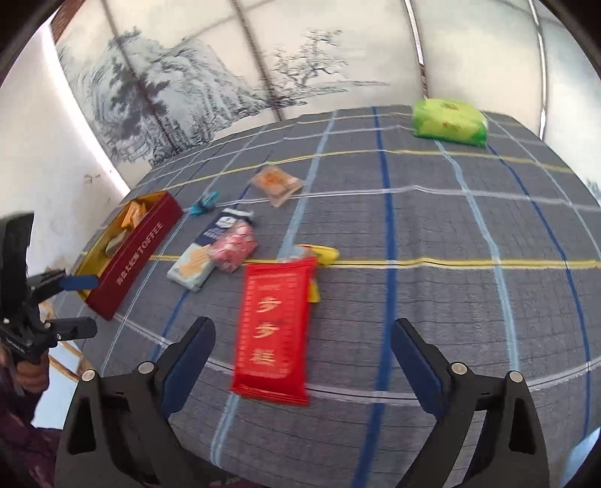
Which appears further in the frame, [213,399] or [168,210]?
[168,210]

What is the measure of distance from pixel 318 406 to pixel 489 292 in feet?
0.528

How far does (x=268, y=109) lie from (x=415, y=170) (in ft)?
2.080

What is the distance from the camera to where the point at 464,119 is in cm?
26.3

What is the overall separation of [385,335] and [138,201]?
20.16 inches

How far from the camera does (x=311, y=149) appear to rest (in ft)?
1.269

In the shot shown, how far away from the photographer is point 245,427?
13.2cm

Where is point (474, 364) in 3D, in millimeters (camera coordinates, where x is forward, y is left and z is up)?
(115, -121, -77)

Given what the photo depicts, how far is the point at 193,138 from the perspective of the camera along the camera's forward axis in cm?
79.7

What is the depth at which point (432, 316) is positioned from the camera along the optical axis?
0.150m

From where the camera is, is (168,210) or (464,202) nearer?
(464,202)

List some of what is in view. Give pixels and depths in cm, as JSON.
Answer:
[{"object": "red pack", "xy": [274, 327], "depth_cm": 16.0}]

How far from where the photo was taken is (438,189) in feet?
0.772

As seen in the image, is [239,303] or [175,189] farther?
[175,189]

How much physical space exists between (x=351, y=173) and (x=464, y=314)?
0.758 feet

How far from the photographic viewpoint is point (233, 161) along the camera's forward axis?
0.464 m

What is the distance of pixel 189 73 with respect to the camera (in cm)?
56.9

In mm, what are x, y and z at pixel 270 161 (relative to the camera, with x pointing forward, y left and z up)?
(401, 57, 173)
